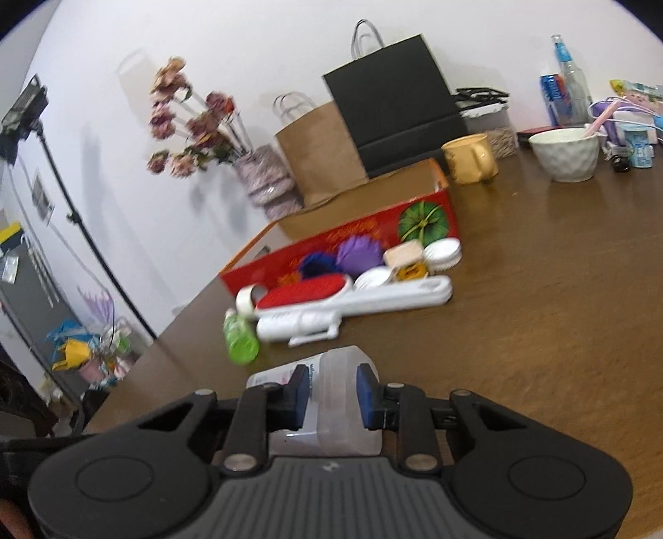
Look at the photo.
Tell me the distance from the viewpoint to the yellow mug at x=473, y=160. 46.3cm
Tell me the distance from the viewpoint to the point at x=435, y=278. 26.5cm
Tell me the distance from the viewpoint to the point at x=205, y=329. 48.5cm
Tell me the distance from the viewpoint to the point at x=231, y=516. 4.0cm
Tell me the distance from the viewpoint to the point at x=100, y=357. 164.1cm
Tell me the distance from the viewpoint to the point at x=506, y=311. 21.5cm
